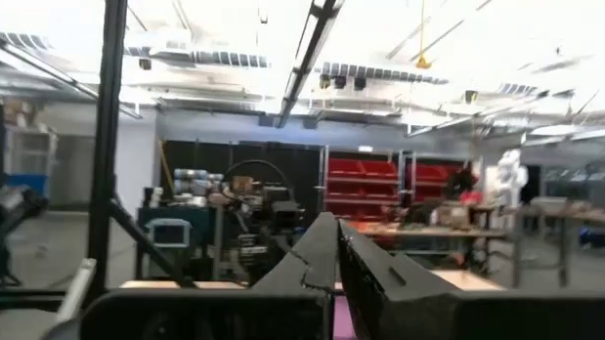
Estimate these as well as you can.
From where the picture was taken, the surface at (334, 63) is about 4.15 meters away.
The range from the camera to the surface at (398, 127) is 5.13 meters.
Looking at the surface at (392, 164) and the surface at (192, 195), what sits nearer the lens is the surface at (192, 195).
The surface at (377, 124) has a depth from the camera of 5.13 meters.
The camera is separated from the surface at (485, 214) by 3.52 meters.
